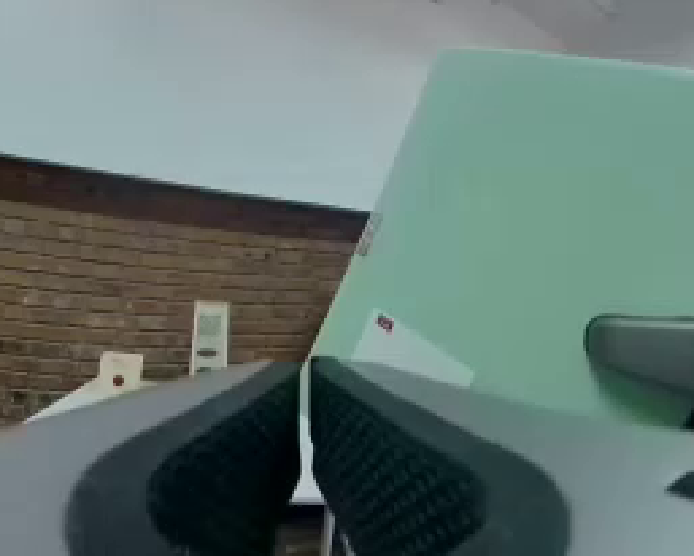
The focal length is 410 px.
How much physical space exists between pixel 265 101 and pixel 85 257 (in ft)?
2.977

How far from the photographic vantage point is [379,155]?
5.890ft

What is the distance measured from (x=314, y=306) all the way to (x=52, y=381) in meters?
1.067

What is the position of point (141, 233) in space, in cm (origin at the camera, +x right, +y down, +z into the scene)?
(-74.6, -13.7, 137.5)

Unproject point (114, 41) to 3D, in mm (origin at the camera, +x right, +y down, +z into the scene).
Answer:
(-819, -799, 1117)

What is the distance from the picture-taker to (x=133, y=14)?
113.5 cm

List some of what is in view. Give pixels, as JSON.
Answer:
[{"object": "folder", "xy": [611, 217]}]

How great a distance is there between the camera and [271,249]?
1.673 metres

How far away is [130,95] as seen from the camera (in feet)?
3.864

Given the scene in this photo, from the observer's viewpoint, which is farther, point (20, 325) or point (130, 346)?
point (130, 346)

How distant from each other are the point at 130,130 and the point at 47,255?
1.733ft

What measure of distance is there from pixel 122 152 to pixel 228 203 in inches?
18.56

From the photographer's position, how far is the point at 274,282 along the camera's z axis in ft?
5.550

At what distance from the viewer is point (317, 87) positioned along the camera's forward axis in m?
1.590

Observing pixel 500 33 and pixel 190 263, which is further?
pixel 500 33

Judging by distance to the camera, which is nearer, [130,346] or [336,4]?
[130,346]

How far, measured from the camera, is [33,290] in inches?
46.44

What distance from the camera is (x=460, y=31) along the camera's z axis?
210.8 cm
